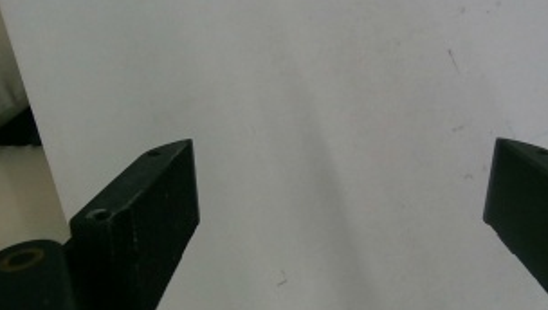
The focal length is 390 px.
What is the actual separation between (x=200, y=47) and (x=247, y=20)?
32 mm

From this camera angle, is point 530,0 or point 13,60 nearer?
point 530,0

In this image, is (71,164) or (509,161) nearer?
(509,161)

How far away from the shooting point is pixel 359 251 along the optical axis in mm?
212

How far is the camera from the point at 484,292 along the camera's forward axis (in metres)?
0.204

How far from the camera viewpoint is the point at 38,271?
0.064 metres

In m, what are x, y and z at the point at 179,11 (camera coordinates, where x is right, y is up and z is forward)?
(-0.056, 0.085, 0.234)

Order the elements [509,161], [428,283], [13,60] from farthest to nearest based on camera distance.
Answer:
[13,60], [428,283], [509,161]

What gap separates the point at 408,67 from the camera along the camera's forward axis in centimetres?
21.9

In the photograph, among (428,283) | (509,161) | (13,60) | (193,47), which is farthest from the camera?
(13,60)

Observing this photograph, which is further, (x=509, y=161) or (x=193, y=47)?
(x=193, y=47)

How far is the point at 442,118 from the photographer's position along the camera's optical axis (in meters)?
0.214

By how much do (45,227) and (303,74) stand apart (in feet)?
0.905

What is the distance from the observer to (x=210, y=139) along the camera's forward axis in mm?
225

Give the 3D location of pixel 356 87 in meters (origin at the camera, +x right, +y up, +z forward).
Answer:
(0.047, 0.039, 0.220)

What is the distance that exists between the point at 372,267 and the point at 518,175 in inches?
5.43

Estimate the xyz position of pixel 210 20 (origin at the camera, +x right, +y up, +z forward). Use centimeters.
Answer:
(-3.7, 7.9, 23.2)

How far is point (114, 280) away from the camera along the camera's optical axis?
0.071 meters

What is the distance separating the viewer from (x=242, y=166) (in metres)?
0.222

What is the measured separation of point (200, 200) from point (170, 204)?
13.6 centimetres

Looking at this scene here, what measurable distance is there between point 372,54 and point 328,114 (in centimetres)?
4.3

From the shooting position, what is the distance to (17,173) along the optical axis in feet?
1.292

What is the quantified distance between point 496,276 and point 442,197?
5.1 cm
